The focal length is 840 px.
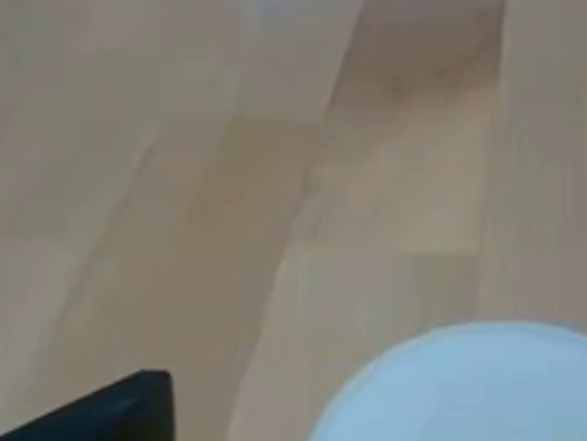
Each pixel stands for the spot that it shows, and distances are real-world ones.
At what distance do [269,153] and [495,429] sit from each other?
0.510 feet

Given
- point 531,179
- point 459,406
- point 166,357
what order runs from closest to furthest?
1. point 459,406
2. point 166,357
3. point 531,179

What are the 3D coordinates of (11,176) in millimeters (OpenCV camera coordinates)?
(-77, -12, 243)

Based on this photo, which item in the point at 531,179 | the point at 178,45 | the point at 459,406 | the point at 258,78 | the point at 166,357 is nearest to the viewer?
the point at 459,406

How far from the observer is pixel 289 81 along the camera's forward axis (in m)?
0.259

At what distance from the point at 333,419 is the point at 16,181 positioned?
172 mm

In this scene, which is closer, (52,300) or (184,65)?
(52,300)

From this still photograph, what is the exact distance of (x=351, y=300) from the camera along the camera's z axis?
192mm

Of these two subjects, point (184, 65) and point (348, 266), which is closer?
point (348, 266)

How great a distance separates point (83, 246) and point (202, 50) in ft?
0.291

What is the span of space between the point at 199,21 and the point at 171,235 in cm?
10.4

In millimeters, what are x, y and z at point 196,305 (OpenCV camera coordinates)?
(-22, 20, 198)

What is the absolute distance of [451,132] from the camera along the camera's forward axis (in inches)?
9.04

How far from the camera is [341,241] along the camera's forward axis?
205 mm

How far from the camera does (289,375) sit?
17.9 cm

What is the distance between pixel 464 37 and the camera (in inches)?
10.35

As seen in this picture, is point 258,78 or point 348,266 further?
point 258,78

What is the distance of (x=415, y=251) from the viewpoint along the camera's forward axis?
19.9 centimetres

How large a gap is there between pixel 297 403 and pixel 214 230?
5.9cm

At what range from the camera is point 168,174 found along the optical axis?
235 millimetres

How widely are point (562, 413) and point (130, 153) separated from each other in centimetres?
17.8

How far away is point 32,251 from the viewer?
220 millimetres

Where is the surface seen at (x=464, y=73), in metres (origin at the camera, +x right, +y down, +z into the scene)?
(0.052, -0.044, 0.249)
